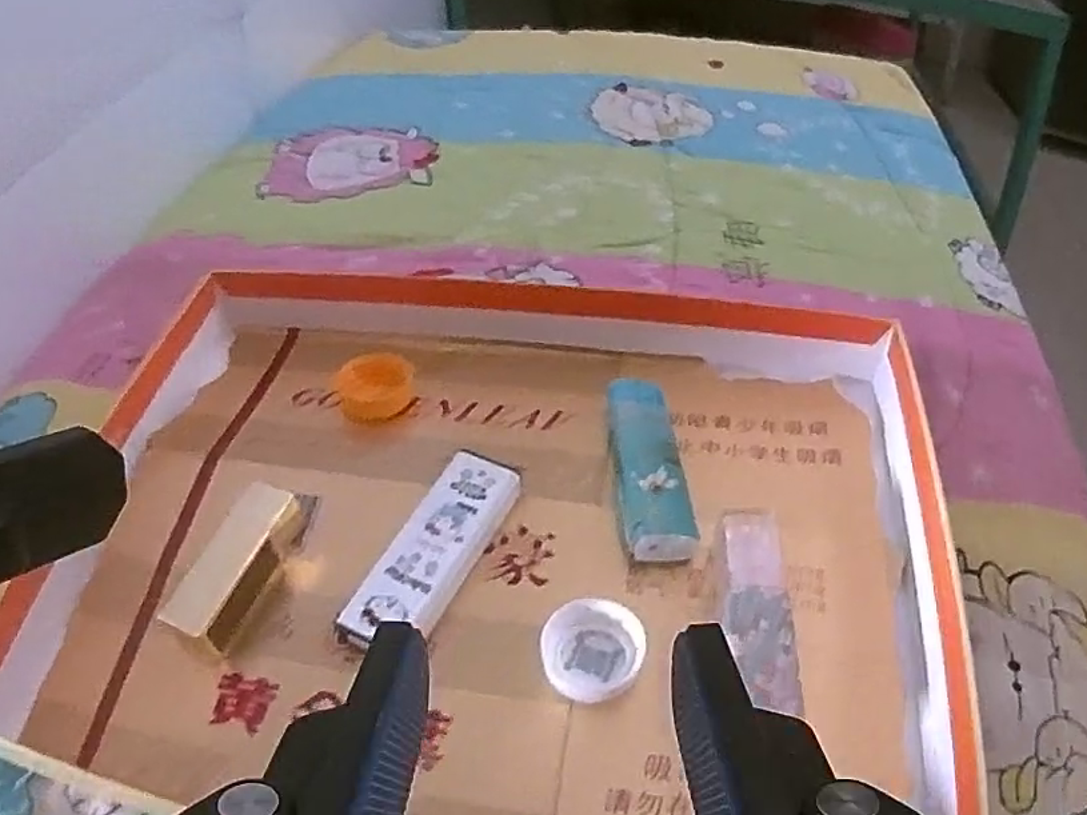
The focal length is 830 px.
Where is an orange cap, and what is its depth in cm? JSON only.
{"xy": [375, 387], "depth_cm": 32.4}
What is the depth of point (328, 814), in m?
0.078
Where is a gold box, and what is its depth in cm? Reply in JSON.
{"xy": [238, 571], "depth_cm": 24.6}
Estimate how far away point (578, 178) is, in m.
0.460
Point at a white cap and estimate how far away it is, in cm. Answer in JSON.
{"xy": [592, 651], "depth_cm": 23.9}
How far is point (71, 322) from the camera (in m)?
0.378
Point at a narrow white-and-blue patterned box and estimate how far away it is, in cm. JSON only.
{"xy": [430, 552], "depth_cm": 25.6}
